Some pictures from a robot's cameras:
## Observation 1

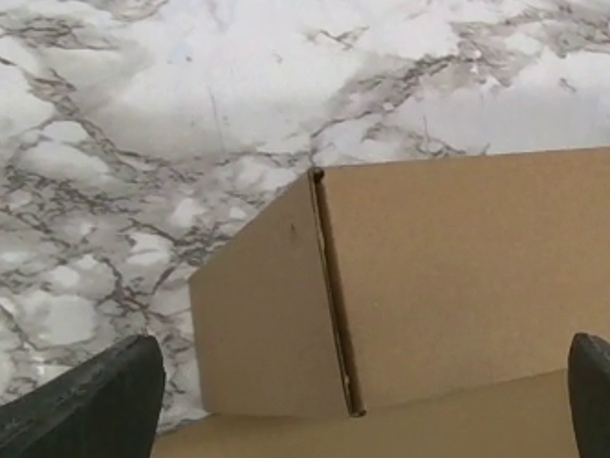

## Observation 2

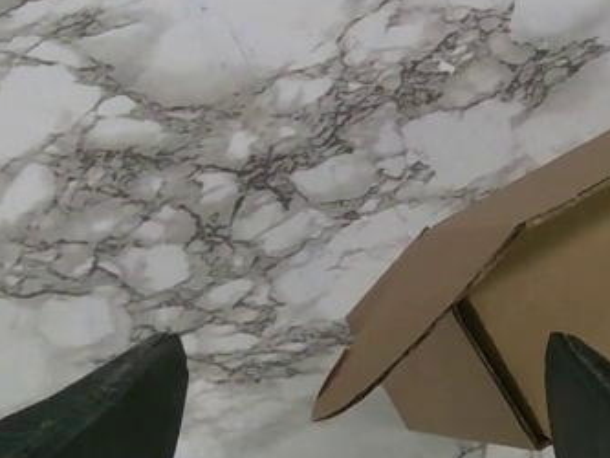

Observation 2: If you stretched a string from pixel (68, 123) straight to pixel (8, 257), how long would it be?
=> Approx. 6.8 centimetres.
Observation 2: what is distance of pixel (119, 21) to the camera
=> Approx. 40.3 centimetres.
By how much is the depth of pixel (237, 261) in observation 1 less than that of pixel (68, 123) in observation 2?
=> 11.4 centimetres.
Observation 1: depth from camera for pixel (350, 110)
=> Approx. 40.4 centimetres.
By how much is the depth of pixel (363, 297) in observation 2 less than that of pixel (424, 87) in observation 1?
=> 6.7 centimetres.
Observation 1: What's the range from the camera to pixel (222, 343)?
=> Approx. 31.1 centimetres.
